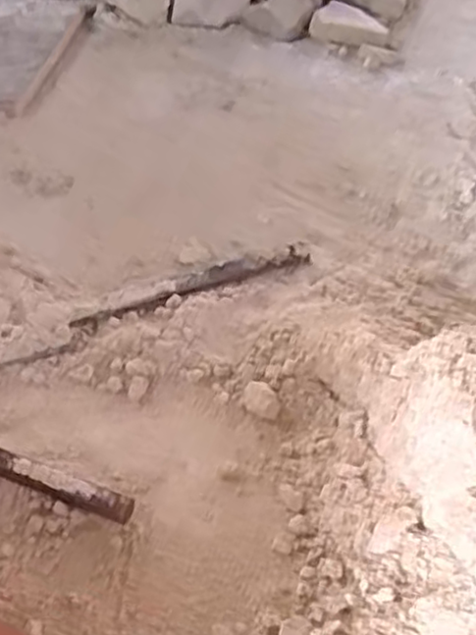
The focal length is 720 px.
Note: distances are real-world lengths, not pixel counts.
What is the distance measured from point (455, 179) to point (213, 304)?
1.037 ft

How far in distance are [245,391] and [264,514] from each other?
102 mm

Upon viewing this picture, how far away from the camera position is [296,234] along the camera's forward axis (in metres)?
0.685

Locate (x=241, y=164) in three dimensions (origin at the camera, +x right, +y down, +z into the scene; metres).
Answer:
(0.004, -0.156, 0.758)

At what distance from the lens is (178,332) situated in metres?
0.584

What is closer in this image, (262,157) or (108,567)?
(108,567)

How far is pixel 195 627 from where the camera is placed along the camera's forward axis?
0.445 m

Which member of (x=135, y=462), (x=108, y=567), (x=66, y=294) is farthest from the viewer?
(x=66, y=294)

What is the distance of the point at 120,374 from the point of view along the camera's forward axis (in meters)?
0.562

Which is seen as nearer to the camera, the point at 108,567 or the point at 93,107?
the point at 108,567

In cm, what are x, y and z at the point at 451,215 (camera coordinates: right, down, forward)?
(21.1, -9.9, 71.9)

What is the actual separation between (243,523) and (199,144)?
17.19 inches

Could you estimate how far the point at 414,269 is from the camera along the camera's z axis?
666 mm

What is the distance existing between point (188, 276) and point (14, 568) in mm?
282

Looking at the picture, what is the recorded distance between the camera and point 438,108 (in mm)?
854

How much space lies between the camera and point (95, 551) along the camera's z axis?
471 millimetres

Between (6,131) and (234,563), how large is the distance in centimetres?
52.0

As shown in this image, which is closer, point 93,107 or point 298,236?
point 298,236

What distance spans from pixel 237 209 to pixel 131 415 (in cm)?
25.5

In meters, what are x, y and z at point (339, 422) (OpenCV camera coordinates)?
(0.076, 0.080, 0.536)

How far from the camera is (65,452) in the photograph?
52.1 centimetres

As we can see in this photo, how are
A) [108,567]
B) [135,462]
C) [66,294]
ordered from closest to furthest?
[108,567], [135,462], [66,294]

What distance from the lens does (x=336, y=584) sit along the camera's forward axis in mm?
457
